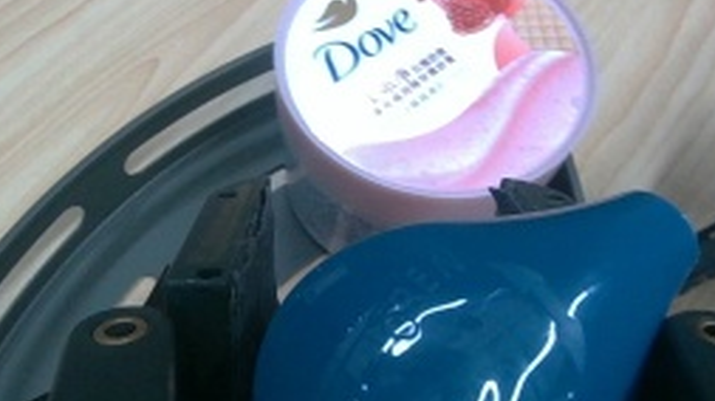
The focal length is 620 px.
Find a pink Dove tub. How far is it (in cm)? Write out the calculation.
Location: (433, 72)
Endpoints: (280, 110), (587, 49)
Span in pixels = sqrt((587 - 280)^2 + (110 - 49)^2) = 313 px
Actual span ≈ 9.5 cm
Depth = focal length * actual span / span in pixels = 620 * 9.5 / 313 = 18.8 cm
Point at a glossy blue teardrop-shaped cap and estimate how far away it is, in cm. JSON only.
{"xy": [459, 340], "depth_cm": 7.3}
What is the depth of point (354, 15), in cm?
18.8
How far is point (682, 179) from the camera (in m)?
0.25
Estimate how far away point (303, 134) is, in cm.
17.2
